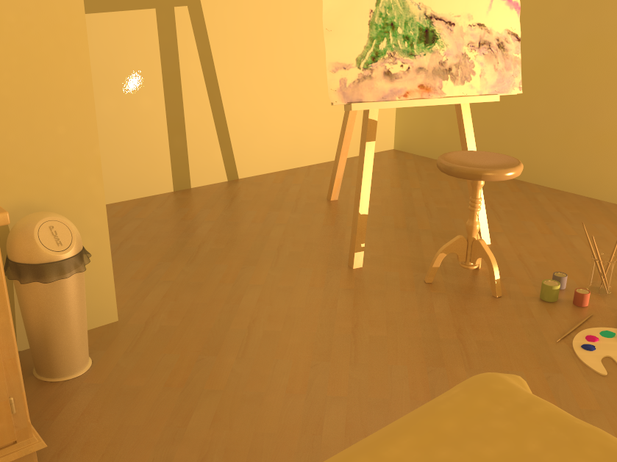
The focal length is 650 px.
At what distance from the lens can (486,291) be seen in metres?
2.75

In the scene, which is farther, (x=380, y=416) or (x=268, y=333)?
(x=268, y=333)

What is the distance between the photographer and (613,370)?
7.11 ft

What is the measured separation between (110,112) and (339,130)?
5.81 feet

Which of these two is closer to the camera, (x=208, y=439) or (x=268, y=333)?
(x=208, y=439)

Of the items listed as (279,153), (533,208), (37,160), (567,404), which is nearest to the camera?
(567,404)

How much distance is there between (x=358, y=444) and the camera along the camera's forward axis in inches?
45.8

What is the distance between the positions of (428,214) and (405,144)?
160 centimetres

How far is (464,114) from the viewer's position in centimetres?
311

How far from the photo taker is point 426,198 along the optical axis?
4016 mm

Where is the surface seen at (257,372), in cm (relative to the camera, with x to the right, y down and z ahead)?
(-17, 47, 215)

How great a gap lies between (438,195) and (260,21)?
1577 mm

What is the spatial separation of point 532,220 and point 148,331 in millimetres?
2261

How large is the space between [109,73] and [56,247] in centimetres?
195

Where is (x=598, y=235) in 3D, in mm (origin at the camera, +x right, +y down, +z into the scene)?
(1546, 23, 3423)

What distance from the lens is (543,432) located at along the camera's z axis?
1.18 metres

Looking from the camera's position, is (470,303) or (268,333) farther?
(470,303)

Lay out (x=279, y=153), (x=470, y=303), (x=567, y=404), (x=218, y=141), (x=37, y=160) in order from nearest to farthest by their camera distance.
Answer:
(x=567, y=404), (x=37, y=160), (x=470, y=303), (x=218, y=141), (x=279, y=153)

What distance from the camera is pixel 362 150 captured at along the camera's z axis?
9.63ft

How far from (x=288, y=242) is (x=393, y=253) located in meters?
0.53

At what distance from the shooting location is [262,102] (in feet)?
14.3

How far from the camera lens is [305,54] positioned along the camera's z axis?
14.7 ft

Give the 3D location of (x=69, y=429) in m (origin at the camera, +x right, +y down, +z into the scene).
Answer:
(-0.68, 0.57, 1.87)
